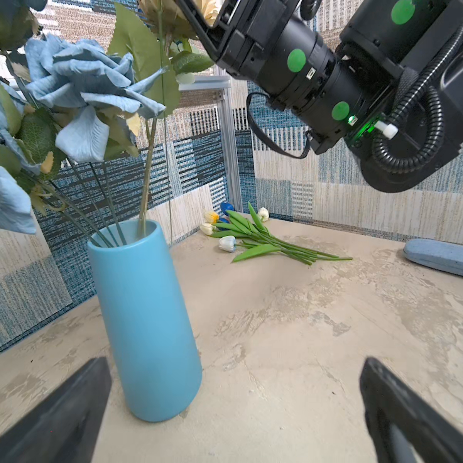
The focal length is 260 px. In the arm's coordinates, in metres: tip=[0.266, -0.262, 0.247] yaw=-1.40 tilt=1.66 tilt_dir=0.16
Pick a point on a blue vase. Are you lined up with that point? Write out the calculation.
Blue vase: at (137, 285)
Where the gripper would land if lowered straight down: below the image
Gap right in the image ≈ -0.096 m
Gap up in the image ≈ 0.146 m
Image right, in the arm's axes = (cos(yaw), sin(yaw)) = (cos(-1.40), sin(-1.40)) = (0.170, -0.985)
Image up, in the arm's axes = (-sin(yaw), cos(yaw)) = (0.985, 0.170)
Move = gap right × image right + gap up × image up = -0.096 × (0.170, -0.985) + 0.146 × (0.985, 0.170) = (0.127, 0.119) m
New position = tip + move = (0.266, -0.262) + (0.127, 0.119) = (0.393, -0.143) m
Distance to move = √(0.127² + 0.119²) = 0.174 m
Lined up (within 0.02 m)? 0.174 ≥ 0.02, so no
